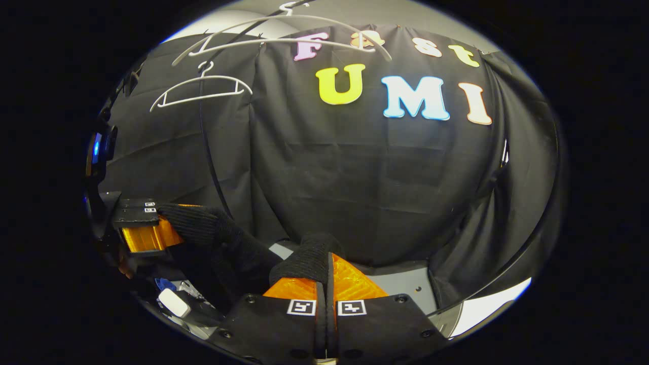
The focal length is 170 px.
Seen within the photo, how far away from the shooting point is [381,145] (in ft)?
2.570

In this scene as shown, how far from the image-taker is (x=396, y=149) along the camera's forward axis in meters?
0.759

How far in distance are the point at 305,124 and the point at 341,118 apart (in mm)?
226

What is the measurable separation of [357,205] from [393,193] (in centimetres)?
22.2

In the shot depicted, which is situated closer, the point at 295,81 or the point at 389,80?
the point at 389,80

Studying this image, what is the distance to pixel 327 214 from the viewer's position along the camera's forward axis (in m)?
1.013

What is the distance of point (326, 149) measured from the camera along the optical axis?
90.5 cm

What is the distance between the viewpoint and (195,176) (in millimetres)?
707

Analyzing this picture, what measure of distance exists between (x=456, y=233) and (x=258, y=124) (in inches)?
64.30

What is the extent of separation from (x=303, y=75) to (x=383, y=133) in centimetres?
66.0

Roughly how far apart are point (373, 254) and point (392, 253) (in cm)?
13.5

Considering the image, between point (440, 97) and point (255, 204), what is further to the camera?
point (255, 204)

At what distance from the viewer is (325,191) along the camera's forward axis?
0.978m

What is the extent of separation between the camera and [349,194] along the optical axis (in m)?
0.927

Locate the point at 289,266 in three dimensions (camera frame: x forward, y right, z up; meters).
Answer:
(0.104, -0.027, -0.067)

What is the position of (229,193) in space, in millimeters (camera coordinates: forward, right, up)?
(922, -617, -52)

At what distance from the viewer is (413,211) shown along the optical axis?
0.813m

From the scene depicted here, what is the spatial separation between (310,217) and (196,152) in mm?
859

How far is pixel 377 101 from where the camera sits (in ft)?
2.357

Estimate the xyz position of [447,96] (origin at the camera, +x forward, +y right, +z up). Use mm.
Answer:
(541, 637, 533)

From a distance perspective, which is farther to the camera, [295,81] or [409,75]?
[295,81]
